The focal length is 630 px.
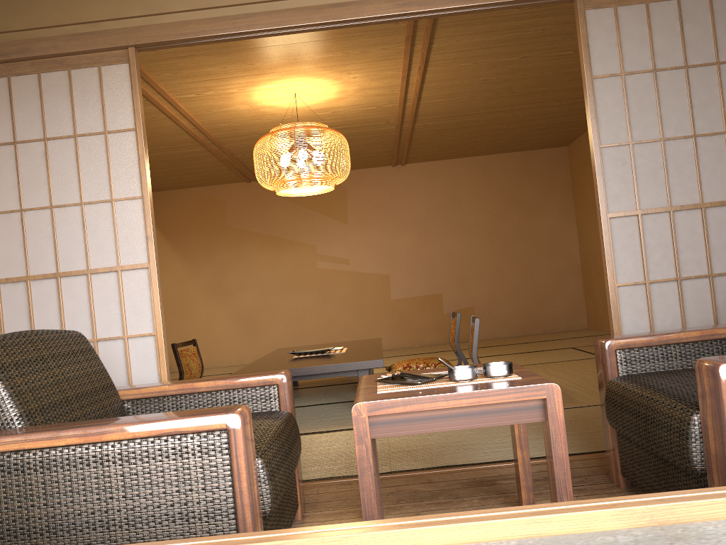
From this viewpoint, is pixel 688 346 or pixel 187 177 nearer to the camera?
pixel 688 346

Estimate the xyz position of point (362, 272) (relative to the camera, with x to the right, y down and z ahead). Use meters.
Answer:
(0.00, -0.18, 8.60)

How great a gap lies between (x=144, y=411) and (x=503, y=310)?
6.85 m

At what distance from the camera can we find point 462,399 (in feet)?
5.29

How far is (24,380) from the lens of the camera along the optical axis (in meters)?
1.74

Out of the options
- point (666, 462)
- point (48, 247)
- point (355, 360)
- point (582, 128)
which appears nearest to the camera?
point (666, 462)

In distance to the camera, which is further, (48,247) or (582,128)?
(582,128)

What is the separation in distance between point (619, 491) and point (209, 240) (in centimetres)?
726

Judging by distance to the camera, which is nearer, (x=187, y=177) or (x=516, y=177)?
(x=187, y=177)

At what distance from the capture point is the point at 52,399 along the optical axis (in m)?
1.81

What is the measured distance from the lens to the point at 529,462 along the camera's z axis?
2068mm

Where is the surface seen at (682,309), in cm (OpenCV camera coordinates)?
(134, 10, 263)

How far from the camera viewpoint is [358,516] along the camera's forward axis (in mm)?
2212

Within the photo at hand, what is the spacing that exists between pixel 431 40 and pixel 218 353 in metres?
5.55

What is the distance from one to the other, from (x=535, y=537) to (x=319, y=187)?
4771mm

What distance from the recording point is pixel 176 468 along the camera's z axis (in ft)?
4.92

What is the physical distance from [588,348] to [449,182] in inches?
125

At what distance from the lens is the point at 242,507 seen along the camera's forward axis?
4.90 feet

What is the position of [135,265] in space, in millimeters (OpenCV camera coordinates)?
(-972, -83, 2689)

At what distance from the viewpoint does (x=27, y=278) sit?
8.86 feet

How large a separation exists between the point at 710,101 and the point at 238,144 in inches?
179

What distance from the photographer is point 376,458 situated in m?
2.08

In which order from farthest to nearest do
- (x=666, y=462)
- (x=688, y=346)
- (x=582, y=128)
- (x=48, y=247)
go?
(x=582, y=128)
(x=48, y=247)
(x=688, y=346)
(x=666, y=462)
